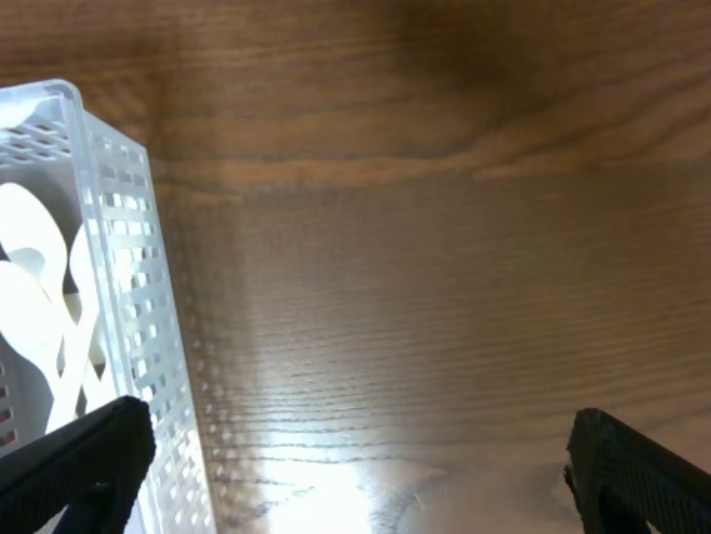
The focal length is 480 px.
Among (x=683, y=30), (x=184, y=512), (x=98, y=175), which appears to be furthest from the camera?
(x=683, y=30)

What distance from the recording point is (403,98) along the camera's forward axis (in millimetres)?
282

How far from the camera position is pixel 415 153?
284mm

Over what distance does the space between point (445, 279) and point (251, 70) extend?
0.553ft

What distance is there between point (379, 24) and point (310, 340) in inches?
7.52

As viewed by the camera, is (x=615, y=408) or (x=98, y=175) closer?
(x=98, y=175)

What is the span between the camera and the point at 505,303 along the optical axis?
0.29 m

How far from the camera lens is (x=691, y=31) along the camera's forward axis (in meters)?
0.28

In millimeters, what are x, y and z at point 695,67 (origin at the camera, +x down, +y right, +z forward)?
(-118, 201, 279)

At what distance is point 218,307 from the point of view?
0.957ft

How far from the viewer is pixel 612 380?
0.29 metres

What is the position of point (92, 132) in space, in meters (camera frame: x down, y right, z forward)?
(-0.060, -0.118, 0.214)

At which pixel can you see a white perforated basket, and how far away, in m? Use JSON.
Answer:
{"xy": [141, 267], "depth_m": 0.247}

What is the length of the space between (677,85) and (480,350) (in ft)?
0.64

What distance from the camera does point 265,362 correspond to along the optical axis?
0.29 metres

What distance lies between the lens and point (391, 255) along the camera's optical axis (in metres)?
0.29

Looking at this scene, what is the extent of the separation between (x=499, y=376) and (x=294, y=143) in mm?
188

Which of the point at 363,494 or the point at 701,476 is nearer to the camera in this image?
the point at 701,476
